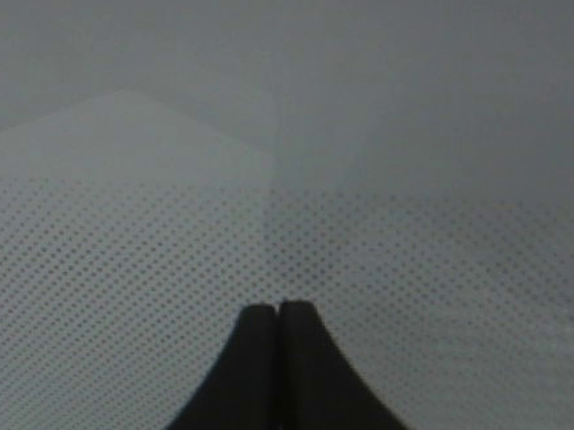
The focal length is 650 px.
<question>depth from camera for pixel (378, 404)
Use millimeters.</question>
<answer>85 millimeters</answer>
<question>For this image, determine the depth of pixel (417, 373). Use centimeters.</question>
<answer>22.5 centimeters</answer>
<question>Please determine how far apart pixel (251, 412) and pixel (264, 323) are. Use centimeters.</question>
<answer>2.6 centimeters</answer>
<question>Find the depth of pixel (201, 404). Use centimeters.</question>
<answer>8.5 centimeters</answer>
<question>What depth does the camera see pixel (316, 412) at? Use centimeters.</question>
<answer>8.3 centimeters</answer>
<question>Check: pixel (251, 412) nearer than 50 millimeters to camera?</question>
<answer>Nope</answer>
